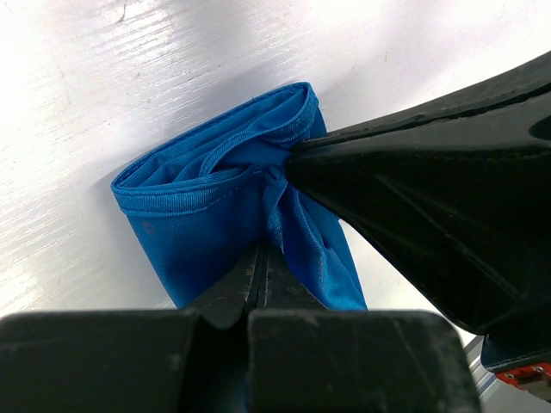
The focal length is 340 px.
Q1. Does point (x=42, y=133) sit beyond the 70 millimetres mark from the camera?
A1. Yes

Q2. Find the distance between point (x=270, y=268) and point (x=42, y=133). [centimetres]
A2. 8.3

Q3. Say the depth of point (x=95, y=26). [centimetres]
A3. 10.2

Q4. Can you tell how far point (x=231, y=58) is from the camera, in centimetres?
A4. 12.5

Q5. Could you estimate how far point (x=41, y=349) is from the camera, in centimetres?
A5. 3.1

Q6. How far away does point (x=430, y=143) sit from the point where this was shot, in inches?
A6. 3.1

